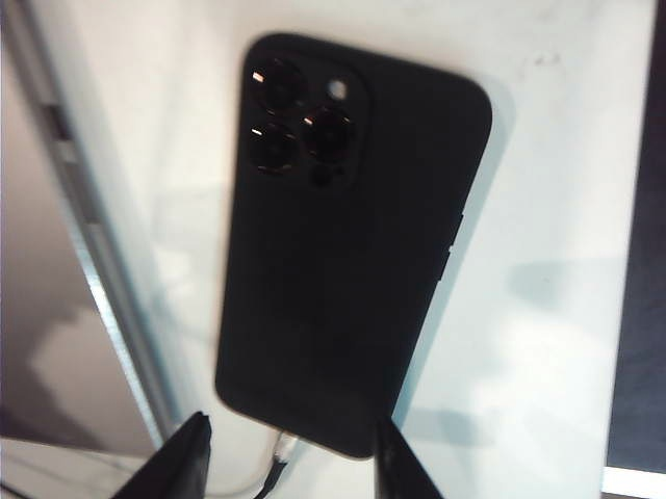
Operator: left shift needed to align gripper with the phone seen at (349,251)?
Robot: no
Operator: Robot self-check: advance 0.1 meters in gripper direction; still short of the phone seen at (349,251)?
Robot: no
